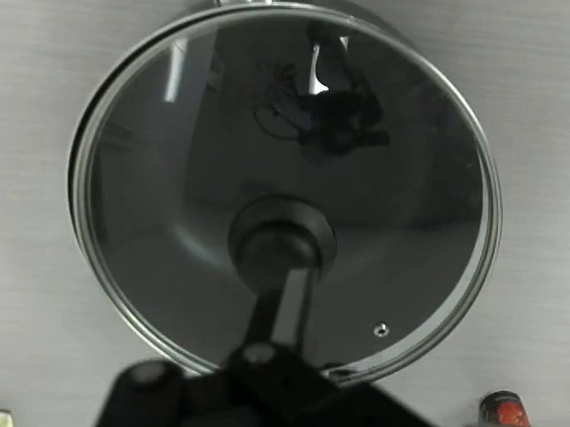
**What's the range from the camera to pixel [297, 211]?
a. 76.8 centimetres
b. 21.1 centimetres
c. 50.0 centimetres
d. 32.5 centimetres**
d

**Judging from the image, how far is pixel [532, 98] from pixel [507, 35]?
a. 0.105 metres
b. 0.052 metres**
b

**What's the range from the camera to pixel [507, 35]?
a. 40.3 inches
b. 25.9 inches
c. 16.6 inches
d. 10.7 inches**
c

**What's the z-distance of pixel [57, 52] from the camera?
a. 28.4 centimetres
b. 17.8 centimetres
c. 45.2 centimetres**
c

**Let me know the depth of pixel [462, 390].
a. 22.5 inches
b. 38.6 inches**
a

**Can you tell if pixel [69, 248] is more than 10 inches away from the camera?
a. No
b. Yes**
b

